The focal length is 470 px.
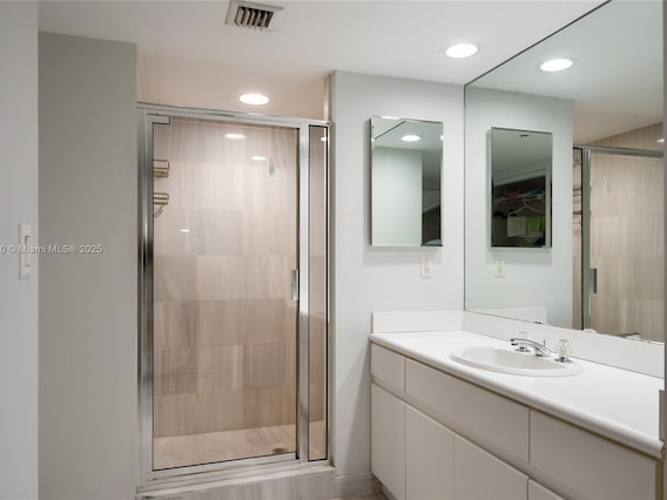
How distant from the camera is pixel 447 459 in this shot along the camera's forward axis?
1934 mm

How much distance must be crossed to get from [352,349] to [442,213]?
3.09ft

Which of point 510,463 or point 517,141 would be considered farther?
point 517,141

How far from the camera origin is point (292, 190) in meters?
2.60

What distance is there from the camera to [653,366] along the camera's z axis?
5.68 ft

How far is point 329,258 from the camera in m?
2.62

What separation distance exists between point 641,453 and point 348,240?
5.57 feet

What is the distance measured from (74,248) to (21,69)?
51.6 inches

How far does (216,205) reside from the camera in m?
2.46

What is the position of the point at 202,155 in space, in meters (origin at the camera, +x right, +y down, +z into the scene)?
(-0.69, -0.50, 2.45)

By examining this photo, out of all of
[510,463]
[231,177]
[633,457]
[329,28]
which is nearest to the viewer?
[633,457]

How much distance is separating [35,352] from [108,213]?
1.16m

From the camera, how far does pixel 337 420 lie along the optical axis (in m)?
2.58

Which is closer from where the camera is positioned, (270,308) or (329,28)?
(329,28)

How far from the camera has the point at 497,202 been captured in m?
2.63

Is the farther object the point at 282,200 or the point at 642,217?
the point at 282,200

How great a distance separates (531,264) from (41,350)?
240 centimetres

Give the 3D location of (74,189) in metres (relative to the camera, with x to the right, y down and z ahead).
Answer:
(-1.20, -0.28, 2.16)

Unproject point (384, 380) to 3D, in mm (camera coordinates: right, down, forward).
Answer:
(269, 691, 2478)

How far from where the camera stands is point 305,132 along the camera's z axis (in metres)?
2.61

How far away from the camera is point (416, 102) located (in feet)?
8.94

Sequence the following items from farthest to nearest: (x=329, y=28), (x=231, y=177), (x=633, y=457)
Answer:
(x=231, y=177) → (x=329, y=28) → (x=633, y=457)

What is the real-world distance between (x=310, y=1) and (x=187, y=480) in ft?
7.50
